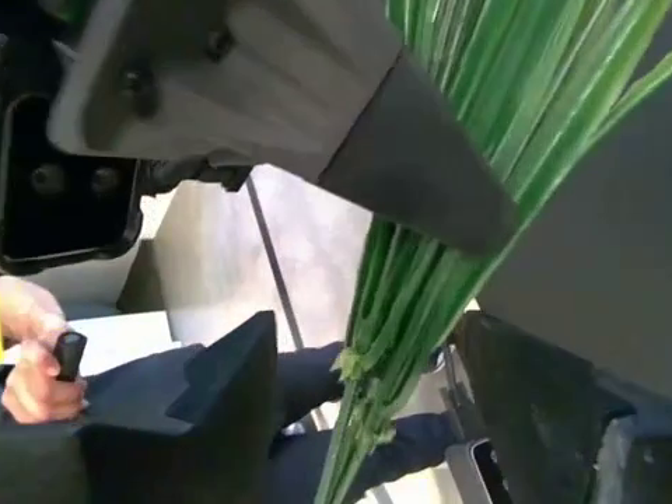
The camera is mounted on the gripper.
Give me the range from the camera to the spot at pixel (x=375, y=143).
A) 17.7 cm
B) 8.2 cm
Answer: B
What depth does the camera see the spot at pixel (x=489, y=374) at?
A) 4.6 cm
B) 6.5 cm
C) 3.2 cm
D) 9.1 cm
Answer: D
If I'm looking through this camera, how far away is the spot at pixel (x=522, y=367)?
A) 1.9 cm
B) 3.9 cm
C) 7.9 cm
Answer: C
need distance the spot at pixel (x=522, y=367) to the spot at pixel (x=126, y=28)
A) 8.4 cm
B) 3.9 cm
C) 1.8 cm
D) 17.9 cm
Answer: A
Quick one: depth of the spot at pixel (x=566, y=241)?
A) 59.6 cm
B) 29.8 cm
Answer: B
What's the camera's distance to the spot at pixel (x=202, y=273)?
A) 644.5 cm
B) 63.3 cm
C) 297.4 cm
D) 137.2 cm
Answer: C
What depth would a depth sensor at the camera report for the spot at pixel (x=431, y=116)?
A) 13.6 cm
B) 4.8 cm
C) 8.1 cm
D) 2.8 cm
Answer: C
